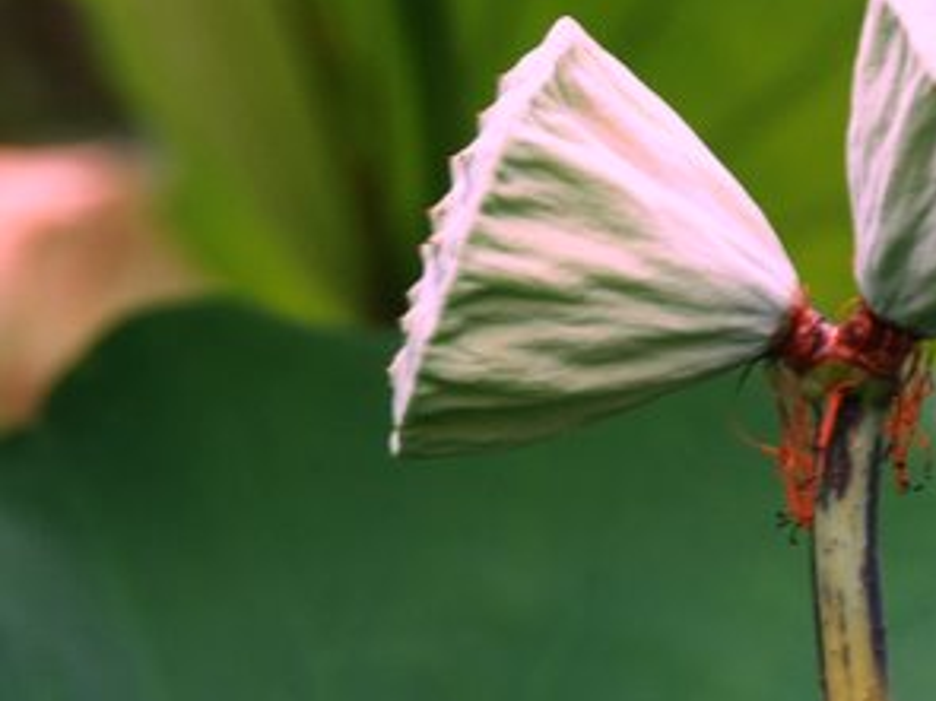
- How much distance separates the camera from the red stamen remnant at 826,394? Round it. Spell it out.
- Eighty-two centimetres.
